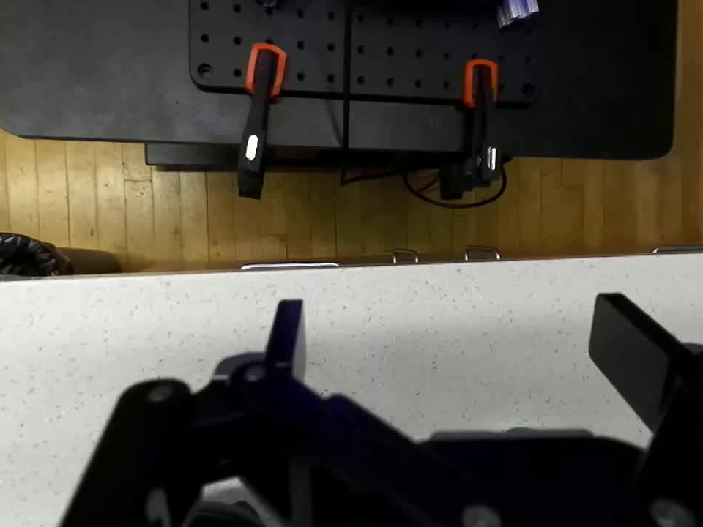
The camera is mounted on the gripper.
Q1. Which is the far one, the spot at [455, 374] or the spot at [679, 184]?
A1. spot at [679, 184]

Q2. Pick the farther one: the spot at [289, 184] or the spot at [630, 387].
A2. spot at [289, 184]

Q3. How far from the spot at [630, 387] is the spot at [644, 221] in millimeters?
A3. 1492

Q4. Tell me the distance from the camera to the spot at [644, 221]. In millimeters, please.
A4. 1440

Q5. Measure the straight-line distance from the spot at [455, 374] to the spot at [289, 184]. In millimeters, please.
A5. 914

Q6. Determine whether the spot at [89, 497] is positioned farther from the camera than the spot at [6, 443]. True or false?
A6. False

